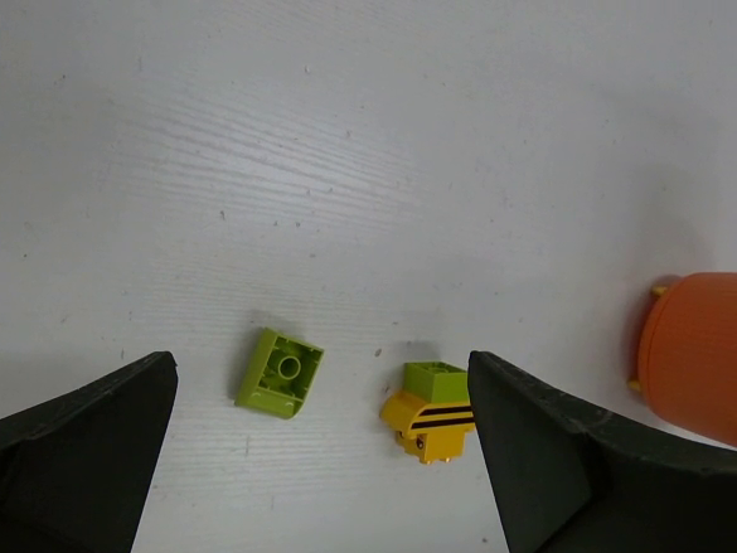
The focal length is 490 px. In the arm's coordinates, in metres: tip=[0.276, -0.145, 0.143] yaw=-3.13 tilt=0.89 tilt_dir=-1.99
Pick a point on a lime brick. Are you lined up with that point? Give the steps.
Lime brick: at (280, 373)
Going straight down, the gripper lands at: (212, 316)
Offset right in the image ≈ 0.032 m
Offset up in the image ≈ -0.031 m
Image right, in the arm's axes = (cos(yaw), sin(yaw)) = (cos(-3.13), sin(-3.13)) = (-1.000, -0.012)
Image up, in the arm's axes = (-sin(yaw), cos(yaw)) = (0.012, -1.000)
Move = offset right × image right + offset up × image up = 0.032 × (-1.000, -0.012) + (-0.031) × (0.012, -1.000) = (-0.032, 0.031) m
Target = tip + move = (0.276, -0.145) + (-0.032, 0.031) = (0.244, -0.114) m
Length of the move = √((-0.032)² + 0.031²) = 0.045 m
Lined up (within 0.02 m)? 0.045 ≥ 0.02, so no
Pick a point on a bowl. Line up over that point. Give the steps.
Bowl: at (694, 353)
Going straight down, the gripper lands at: (212, 316)
Offset right in the image ≈ 0.365 m
Offset up in the image ≈ -0.046 m
Image right, in the arm's axes = (cos(yaw), sin(yaw)) = (cos(-3.13), sin(-3.13)) = (-1.000, -0.012)
Image up, in the arm's axes = (-sin(yaw), cos(yaw)) = (0.012, -1.000)
Move = offset right × image right + offset up × image up = 0.365 × (-1.000, -0.012) + (-0.046) × (0.012, -1.000) = (-0.366, 0.042) m
Target = tip + move = (0.276, -0.145) + (-0.366, 0.042) = (-0.090, -0.103) m
Length of the move = √((-0.366)² + 0.042²) = 0.368 m
Lined up to begin with (within 0.02 m)? 0.368 ≥ 0.02, so no
